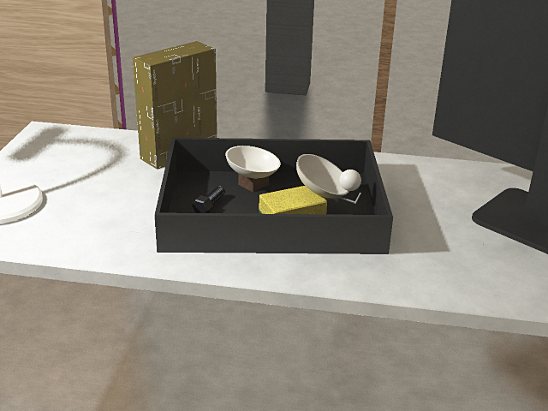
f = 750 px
(1) Report the depth value at pixel (x=545, y=228).
Solution: approximately 1.35 m
(2) Compare the depth of the box at (x=174, y=98) and pixel (x=131, y=345); which is closer to the camera?
Solution: the box at (x=174, y=98)
(3) How far away does the bowl at (x=252, y=161) sit from the point where this was shot?
Solution: approximately 1.49 m
(4) Depth estimate for the sponge at (x=293, y=202), please.
Solution: approximately 1.36 m
(5) From where this photo was taken, how far away is pixel (x=346, y=159)?
Solution: approximately 1.53 m
(6) What distance is pixel (x=352, y=194) from the camera at?
Solution: approximately 1.47 m
